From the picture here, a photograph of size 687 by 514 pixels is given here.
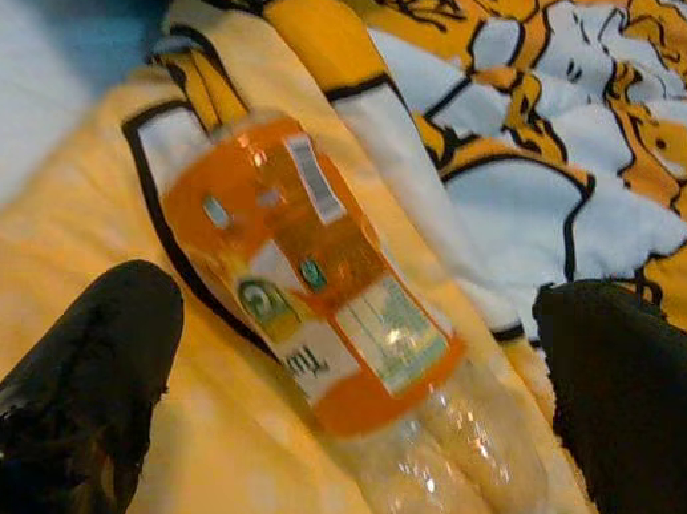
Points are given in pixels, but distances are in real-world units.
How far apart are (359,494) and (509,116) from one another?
0.26 meters

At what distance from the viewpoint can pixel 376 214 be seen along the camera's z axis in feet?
0.65

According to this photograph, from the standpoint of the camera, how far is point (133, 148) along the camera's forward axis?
0.18 m

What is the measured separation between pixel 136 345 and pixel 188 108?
0.14 m

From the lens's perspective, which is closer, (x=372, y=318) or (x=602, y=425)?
(x=602, y=425)

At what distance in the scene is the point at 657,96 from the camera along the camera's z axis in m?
0.51

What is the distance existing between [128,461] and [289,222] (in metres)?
0.09

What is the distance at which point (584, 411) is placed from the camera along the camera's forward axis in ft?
0.29

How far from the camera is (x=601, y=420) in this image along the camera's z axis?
3.32 inches

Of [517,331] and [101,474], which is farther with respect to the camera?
[517,331]

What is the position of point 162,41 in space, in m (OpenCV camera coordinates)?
(-0.078, -0.093, 0.226)

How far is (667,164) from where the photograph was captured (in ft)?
1.46

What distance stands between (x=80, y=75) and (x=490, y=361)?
0.21 meters

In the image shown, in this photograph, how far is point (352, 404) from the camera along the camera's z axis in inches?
6.30

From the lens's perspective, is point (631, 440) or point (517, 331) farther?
point (517, 331)

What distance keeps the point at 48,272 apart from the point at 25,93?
0.389 ft

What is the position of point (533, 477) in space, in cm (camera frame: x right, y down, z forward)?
(6.2, 7.3, 18.2)

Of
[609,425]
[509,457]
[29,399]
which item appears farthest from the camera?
[509,457]

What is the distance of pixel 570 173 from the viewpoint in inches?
12.23

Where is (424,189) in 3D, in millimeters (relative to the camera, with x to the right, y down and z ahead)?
(33, -28, 221)

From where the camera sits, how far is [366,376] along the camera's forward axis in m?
0.16

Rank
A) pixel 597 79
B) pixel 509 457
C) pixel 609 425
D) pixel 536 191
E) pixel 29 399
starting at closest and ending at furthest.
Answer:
1. pixel 29 399
2. pixel 609 425
3. pixel 509 457
4. pixel 536 191
5. pixel 597 79

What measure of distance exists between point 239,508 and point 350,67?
0.16 m
